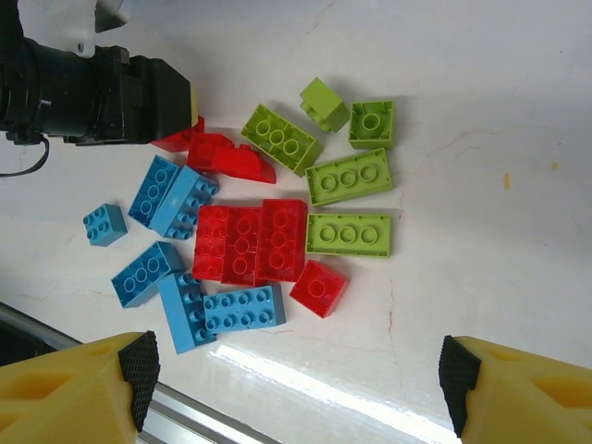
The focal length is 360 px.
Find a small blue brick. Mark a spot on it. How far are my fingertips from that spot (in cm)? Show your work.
Where the fingertips would meet: at (299, 352), depth ≈ 9.4 cm
Small blue brick: at (134, 284), depth ≈ 32.9 cm
Forward = object depth - fingertip depth = 32.9 - 9.4 = 23.5 cm
Right of the fingertips ≈ -14.7 cm
Down from the fingertips ≈ 2.3 cm
Distance = √(forward² + right² + down²) = √(23.5² + (-14.7)² + 2.3²) = 27.8 cm
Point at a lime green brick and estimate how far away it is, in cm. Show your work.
Location: (346, 235)
Edges: (307, 234), (390, 236)
Apparent size = √((390 - 307)² + (236 - 234)²) = 83 px
True size ≈ 6.3 cm
Depth = focal length × true size / apparent size = 360 × 6.3 / 83 = 27.3 cm
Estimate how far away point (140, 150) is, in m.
0.378
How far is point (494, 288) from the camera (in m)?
0.244
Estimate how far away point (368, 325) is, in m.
0.271
